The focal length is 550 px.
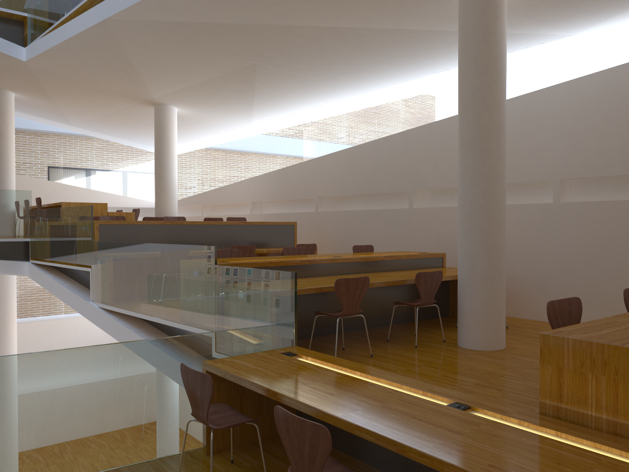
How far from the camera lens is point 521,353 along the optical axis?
190 inches

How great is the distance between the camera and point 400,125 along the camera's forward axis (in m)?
8.33

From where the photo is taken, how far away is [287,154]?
1061 centimetres

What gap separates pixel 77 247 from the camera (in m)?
7.31

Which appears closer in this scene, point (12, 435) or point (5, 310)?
point (12, 435)

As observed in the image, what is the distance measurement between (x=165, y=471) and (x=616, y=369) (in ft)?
8.39

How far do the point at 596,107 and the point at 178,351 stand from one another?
5.05 metres

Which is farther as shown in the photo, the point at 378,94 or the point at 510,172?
the point at 378,94

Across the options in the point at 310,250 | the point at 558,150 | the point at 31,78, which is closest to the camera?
the point at 558,150

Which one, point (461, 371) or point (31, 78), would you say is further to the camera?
point (31, 78)

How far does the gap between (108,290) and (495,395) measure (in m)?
4.70

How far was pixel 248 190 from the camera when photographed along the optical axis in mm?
11520

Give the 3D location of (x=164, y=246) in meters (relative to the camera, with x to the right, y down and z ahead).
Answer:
(-1.52, 0.11, 5.55)

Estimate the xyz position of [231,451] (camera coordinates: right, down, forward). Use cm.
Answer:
(-51, 134, 343)

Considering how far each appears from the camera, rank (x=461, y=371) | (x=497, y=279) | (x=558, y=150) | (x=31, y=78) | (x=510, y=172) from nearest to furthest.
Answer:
(x=461, y=371) < (x=497, y=279) < (x=558, y=150) < (x=510, y=172) < (x=31, y=78)

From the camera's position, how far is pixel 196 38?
684 centimetres

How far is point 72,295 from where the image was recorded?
7.35 meters

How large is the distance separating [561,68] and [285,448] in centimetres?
572

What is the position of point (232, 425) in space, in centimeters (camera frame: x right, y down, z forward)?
(-45, 103, 300)

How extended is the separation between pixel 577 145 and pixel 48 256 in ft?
23.9

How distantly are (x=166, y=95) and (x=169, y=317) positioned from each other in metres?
5.63

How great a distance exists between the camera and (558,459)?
2063mm

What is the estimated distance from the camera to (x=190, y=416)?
11.9 feet
